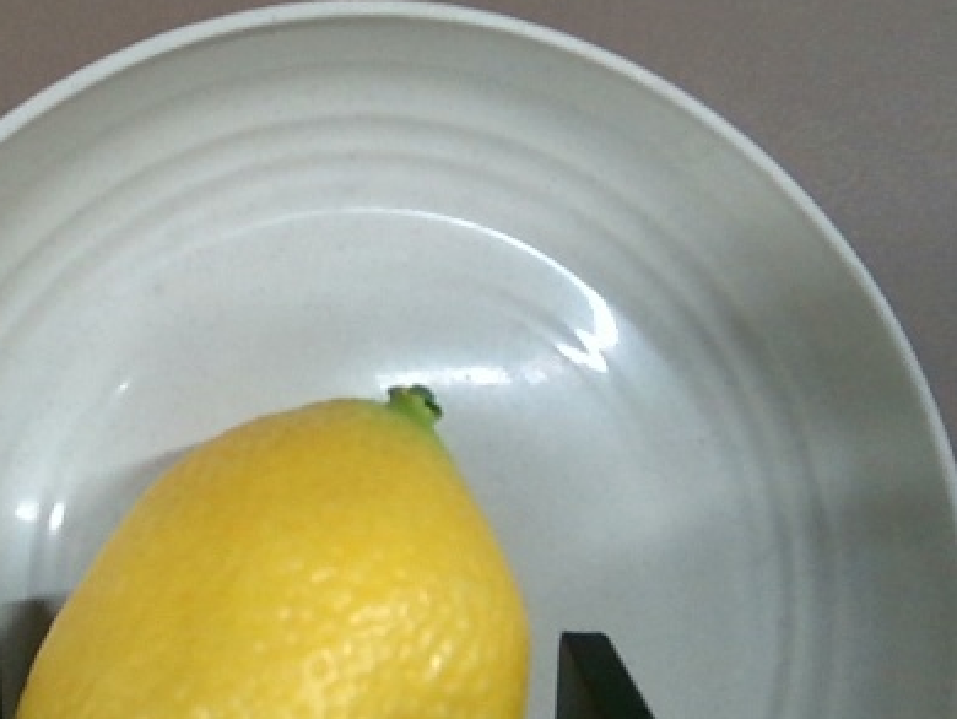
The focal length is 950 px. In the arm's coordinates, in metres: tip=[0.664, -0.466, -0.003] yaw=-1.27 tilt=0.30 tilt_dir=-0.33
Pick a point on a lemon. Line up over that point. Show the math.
Lemon: pixel (283, 663)
Going straight down, the gripper lands at: (279, 677)
Gap right in the image ≈ -0.007 m
Gap up in the image ≈ 0.015 m
Image right, in the arm's axes = (cos(yaw), sin(yaw)) = (cos(-1.27), sin(-1.27)) = (0.296, -0.955)
Image up, in the arm's axes = (-sin(yaw), cos(yaw)) = (0.955, 0.296)
Move = gap right * image right + gap up * image up = -0.007 * (0.296, -0.955) + 0.015 * (0.955, 0.296) = (0.012, 0.011) m
Target = tip + move = (0.664, -0.466) + (0.012, 0.011) = (0.676, -0.455) m
Distance to move = sqrt(0.012^2 + 0.011^2) = 0.016 m
Lined up before the move (within 0.02 m)? 0.016 < 0.02, so yes
